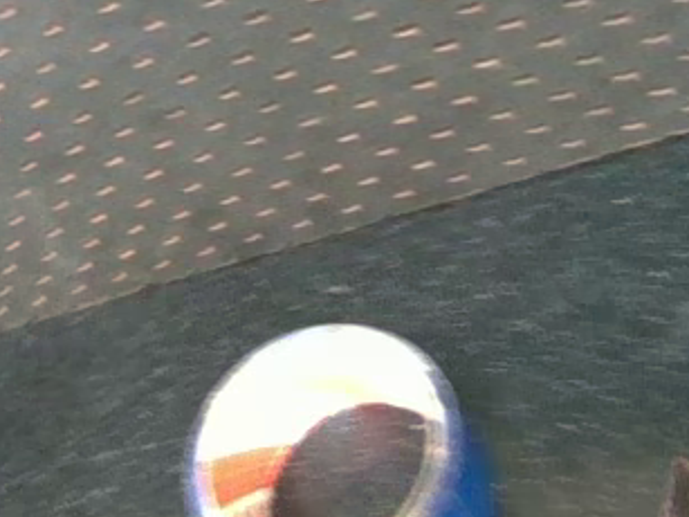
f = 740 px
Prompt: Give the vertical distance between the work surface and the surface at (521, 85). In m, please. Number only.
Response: 0.048

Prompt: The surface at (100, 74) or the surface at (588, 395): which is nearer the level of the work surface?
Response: surface at (588, 395)

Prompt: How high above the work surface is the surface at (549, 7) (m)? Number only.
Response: 0.078

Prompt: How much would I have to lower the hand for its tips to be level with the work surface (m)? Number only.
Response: 0.162

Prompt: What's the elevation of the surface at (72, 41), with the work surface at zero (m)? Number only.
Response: 0.134

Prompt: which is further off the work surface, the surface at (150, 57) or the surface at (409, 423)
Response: surface at (150, 57)

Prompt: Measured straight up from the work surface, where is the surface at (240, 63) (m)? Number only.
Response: 0.100

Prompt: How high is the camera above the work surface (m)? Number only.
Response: 0.250

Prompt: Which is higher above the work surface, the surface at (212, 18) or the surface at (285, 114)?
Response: surface at (212, 18)

